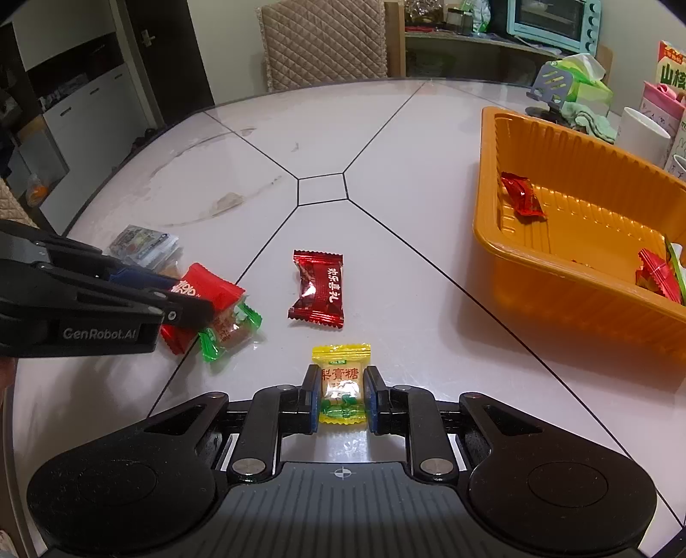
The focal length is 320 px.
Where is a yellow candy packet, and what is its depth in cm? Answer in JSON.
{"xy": [341, 363], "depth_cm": 15.0}
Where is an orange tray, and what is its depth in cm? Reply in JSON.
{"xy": [568, 268], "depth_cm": 12.6}
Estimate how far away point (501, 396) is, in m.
0.161
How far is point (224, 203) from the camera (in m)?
0.293
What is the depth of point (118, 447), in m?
0.053
